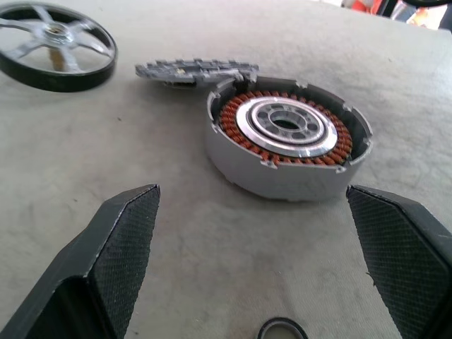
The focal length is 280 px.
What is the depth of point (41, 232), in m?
0.124
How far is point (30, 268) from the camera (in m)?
0.112
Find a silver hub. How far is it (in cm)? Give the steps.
Position in the image: (287, 127)
Edges: (236, 114), (337, 139)
Span in pixels = √((337 − 236)² + (139 − 114)²) = 104 px
Real span ≈ 6.0 cm
Depth = focal length × real span / span in pixels = 280 × 6.0 / 104 = 16.2 cm
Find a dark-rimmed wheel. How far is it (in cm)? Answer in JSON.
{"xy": [58, 28], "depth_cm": 21.0}
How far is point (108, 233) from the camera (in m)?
0.064
